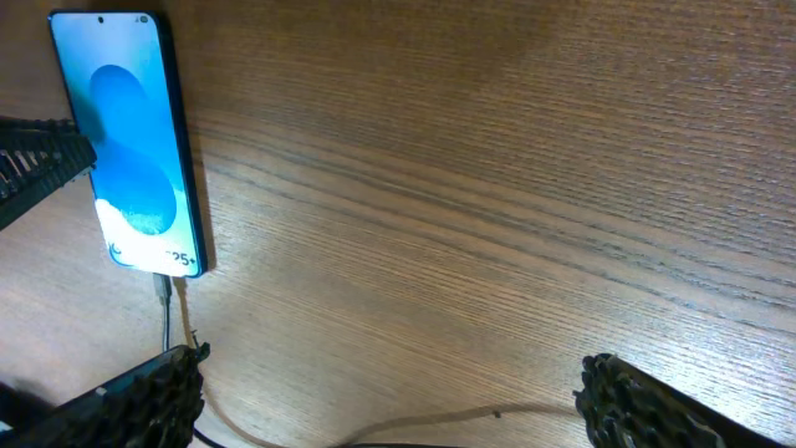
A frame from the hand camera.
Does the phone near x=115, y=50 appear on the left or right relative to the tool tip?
left

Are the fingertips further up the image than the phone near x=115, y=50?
no

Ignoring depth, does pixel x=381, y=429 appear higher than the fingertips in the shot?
no

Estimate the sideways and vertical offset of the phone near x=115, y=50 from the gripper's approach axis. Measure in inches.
left by 6.3, then up by 2.6

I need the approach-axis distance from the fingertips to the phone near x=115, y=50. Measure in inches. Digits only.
6.8

